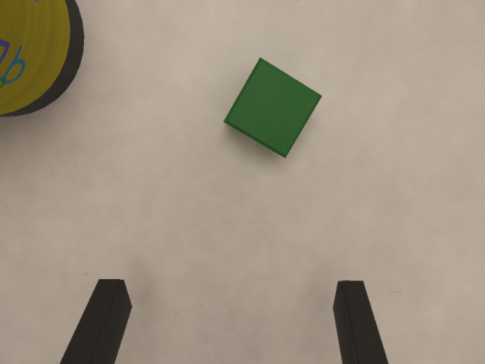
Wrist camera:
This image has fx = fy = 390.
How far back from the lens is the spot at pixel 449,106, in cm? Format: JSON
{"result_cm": 17.5}
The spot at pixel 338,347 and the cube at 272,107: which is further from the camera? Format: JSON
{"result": "spot at pixel 338,347"}
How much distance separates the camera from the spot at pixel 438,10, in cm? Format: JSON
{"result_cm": 16.9}
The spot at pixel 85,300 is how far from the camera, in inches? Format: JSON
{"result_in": 7.2}
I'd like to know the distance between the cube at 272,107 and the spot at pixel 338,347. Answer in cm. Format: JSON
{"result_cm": 12.2}
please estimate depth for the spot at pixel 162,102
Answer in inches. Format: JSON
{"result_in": 6.8}
